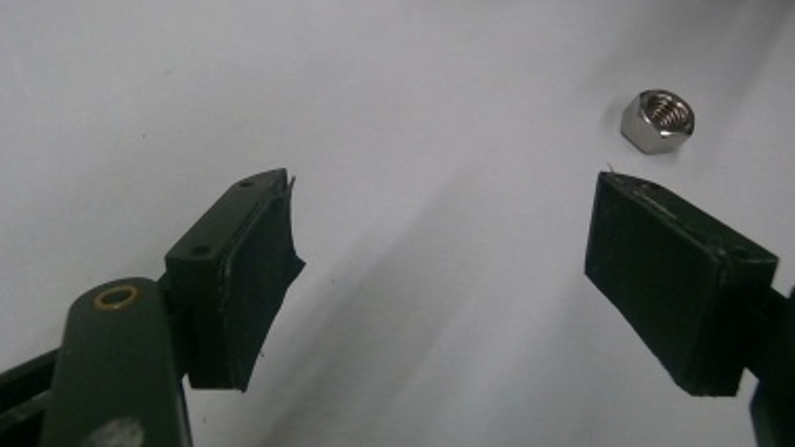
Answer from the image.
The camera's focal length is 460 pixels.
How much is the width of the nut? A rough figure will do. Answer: 22 mm
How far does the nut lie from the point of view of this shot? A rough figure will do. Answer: 162 mm
